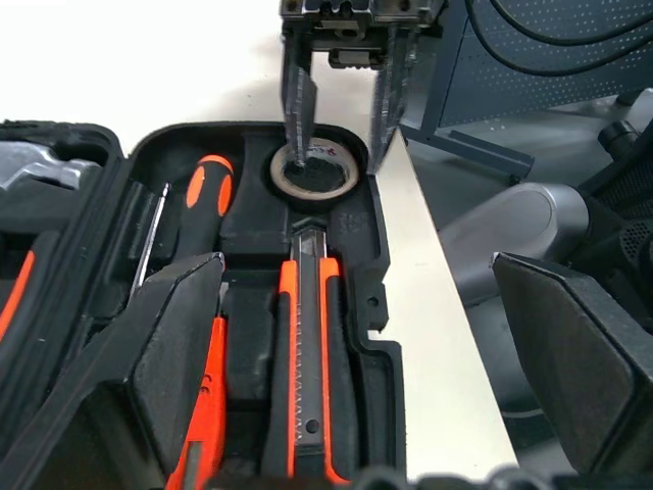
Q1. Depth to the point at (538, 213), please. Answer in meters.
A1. approx. 0.364 m

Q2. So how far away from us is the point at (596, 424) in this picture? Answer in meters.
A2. approx. 0.066 m

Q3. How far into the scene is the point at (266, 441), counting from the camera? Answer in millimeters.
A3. approx. 148 mm

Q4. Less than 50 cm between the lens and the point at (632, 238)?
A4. yes

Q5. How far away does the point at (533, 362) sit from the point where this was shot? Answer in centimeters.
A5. approx. 8.4 cm

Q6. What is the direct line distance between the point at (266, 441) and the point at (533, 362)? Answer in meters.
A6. approx. 0.103 m

